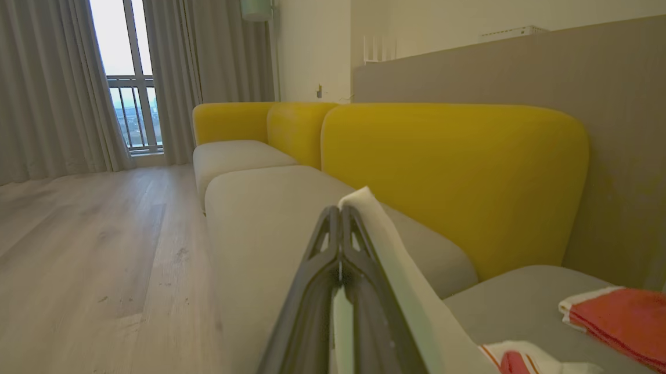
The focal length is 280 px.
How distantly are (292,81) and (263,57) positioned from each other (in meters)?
0.864

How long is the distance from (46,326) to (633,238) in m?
1.735

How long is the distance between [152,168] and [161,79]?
943 millimetres

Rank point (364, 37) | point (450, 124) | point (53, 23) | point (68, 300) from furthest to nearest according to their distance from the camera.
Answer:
point (53, 23) > point (364, 37) > point (68, 300) > point (450, 124)

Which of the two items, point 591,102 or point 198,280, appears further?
point 198,280

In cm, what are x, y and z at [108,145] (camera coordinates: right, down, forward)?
(-230.5, -43.0, 288.2)

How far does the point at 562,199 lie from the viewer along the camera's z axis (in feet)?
2.237

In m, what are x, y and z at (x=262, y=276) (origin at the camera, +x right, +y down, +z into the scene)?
(-0.144, 0.183, 0.574)

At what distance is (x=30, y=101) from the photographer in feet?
8.328

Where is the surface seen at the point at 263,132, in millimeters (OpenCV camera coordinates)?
(-630, -495, 2583)

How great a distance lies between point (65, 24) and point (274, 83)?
1997 mm

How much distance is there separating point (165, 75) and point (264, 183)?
262.1 cm

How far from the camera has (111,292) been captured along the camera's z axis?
1059mm

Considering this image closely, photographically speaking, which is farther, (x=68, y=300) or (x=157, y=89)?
(x=157, y=89)

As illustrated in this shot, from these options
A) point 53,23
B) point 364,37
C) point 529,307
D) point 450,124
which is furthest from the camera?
point 53,23

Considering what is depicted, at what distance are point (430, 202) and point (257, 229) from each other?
50.6 cm

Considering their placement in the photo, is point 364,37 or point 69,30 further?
point 69,30

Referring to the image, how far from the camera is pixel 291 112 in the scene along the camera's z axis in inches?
76.62

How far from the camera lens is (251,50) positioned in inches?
128.01

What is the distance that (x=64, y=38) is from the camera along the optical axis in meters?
2.544

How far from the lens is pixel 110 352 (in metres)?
0.795

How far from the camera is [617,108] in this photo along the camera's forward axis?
0.648 meters

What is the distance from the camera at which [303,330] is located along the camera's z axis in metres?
0.060
